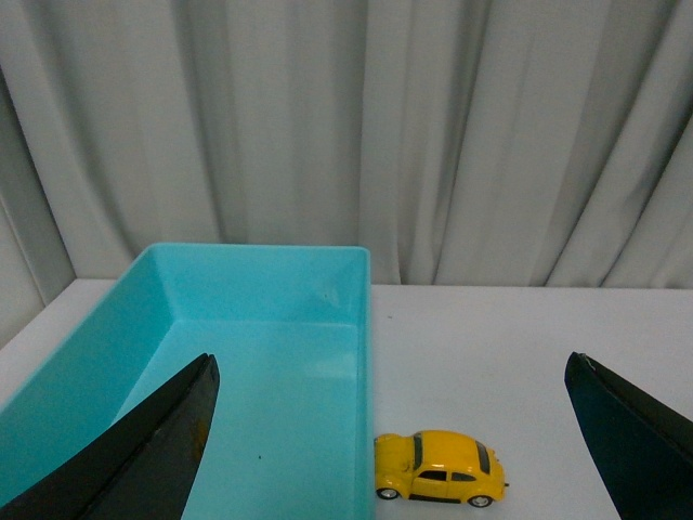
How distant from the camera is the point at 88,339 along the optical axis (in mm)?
355

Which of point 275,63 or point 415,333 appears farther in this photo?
point 415,333

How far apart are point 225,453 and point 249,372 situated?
94 mm

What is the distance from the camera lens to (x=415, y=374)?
17.68 inches

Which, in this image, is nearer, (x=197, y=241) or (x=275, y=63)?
(x=275, y=63)

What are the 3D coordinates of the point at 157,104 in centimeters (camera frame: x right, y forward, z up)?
(-19.5, 44.4, 16.7)

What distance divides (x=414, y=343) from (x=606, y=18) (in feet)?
1.20

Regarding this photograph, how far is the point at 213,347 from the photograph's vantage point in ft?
1.54

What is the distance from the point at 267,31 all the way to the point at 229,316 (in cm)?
30.3

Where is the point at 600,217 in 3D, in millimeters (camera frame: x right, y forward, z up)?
(301, 507, 58)

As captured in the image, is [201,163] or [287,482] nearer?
[287,482]

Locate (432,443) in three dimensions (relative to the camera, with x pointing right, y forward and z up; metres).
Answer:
(0.065, 0.323, -0.133)

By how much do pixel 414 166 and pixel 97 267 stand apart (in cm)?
43.5

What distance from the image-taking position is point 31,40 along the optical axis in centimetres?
41.3

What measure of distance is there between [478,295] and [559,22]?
0.32 meters

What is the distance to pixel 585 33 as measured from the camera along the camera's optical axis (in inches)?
15.48

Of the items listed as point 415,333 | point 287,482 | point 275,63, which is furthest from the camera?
point 415,333

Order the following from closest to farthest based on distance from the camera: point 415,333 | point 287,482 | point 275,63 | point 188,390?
point 188,390, point 287,482, point 275,63, point 415,333

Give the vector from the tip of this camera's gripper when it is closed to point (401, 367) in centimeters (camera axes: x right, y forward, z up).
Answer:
(4.9, 35.5, -8.6)

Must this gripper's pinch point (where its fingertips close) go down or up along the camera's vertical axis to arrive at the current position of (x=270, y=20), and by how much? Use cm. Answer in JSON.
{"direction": "up", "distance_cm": 25.1}

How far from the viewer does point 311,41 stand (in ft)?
1.35

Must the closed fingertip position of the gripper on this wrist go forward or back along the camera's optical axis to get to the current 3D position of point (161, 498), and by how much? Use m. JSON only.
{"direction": "back", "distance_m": 0.025}

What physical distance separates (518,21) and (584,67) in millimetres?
82

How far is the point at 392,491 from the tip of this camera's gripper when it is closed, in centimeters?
27.0

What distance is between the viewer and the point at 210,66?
44.3 cm

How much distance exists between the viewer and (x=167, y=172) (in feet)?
1.60

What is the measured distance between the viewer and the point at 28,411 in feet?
0.96
